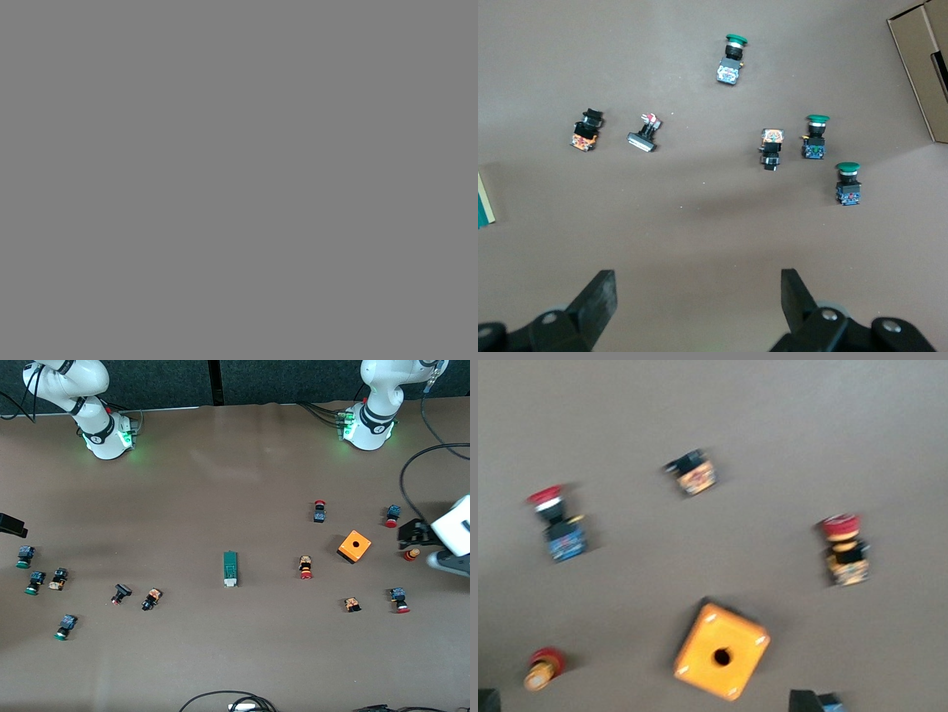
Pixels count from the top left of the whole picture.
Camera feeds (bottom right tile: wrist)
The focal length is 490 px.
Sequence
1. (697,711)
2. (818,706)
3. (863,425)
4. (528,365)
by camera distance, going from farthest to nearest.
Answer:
(697,711)
(863,425)
(528,365)
(818,706)

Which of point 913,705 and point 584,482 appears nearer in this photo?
point 584,482

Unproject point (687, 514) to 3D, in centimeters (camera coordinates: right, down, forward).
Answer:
(-2.9, -2.5, 54.6)

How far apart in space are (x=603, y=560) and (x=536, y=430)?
15.9cm

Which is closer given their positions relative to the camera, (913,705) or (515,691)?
(515,691)

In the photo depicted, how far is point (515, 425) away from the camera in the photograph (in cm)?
51.4

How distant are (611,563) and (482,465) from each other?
0.176 meters

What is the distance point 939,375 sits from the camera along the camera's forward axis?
54.4 cm

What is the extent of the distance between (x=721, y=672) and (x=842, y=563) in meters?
0.178

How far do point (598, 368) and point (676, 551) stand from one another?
0.707 feet

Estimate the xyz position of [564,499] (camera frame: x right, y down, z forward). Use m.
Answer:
(-0.164, -0.041, 0.531)

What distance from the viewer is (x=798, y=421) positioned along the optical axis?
540 millimetres

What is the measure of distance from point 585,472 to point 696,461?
124 mm

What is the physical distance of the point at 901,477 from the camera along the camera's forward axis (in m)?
0.559

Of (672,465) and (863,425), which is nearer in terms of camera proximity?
(672,465)

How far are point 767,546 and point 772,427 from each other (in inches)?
5.23

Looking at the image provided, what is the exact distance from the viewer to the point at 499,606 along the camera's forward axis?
21.49 inches

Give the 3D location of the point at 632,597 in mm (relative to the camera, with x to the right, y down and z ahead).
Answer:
(-93, 72, 557)

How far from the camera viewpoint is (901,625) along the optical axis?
0.590 m

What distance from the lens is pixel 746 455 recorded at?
541 millimetres

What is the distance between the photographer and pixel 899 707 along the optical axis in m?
0.609

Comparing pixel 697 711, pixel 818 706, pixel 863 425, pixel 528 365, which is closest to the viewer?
pixel 818 706

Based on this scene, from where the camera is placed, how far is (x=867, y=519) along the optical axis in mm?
564
